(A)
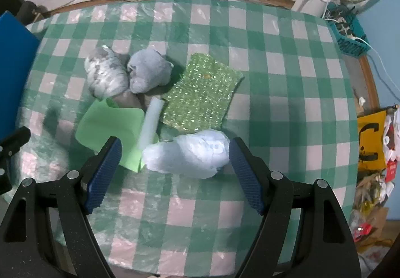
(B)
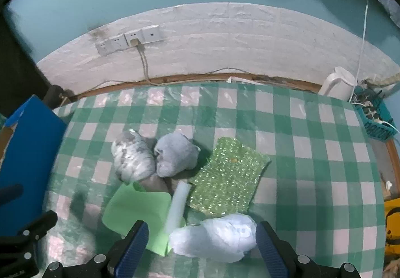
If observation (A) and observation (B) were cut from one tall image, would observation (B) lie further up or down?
up

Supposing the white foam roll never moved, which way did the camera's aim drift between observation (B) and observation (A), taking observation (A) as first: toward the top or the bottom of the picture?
the top

